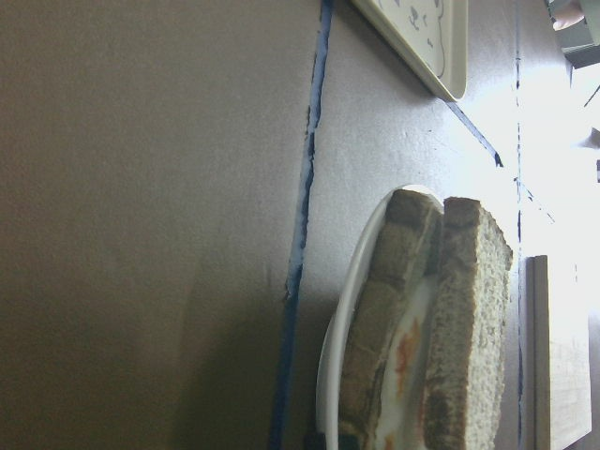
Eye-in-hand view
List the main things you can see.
Bread slices, white dish, tray with a drawing, wooden board, table
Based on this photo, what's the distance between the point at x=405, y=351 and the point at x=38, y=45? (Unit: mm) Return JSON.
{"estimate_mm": 159}
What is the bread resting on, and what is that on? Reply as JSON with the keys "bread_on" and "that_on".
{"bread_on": "white dish", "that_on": "table"}
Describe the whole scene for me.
A brownish-grey surface marked with blue lines fills much of the view, seen at a tilted angle. Slices of brown-crusted bread with a pale filling or surface between them sit in a white dish near the bottom. A pale tray with a line drawing is at the top, a light wooden board is at the right, and bright light glares off the surface.
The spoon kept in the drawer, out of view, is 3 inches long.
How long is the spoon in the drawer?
The spoon in the drawer is 3 inches long.
